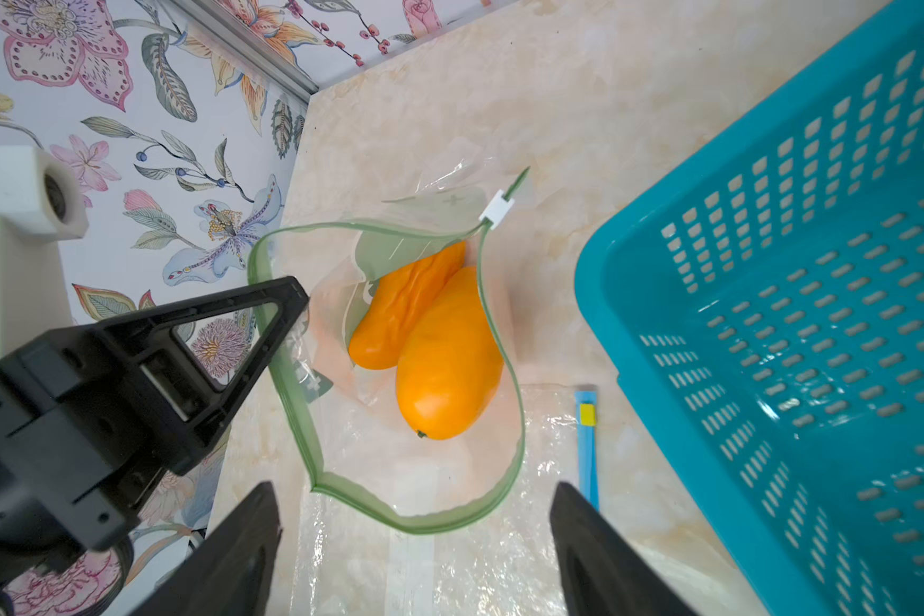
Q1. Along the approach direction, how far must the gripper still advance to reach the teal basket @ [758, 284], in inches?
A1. 5.5 in

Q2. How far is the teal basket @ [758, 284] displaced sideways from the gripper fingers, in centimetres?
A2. 20.5 cm to the right

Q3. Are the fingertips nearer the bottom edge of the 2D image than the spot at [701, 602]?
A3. no

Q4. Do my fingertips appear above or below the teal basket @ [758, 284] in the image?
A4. below

